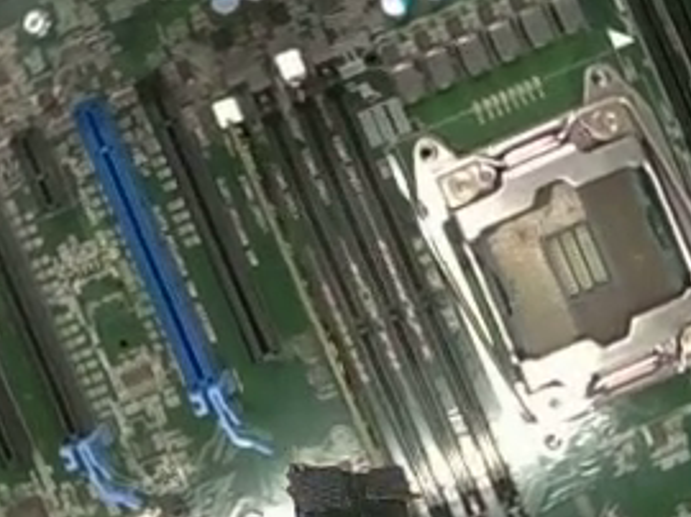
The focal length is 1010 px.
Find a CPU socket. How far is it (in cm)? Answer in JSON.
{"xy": [579, 252], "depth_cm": 30.0}
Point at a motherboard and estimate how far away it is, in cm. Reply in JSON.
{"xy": [454, 180], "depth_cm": 29.8}
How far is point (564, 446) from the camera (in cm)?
30.0
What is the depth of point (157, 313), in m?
0.29
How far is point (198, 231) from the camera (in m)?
0.29
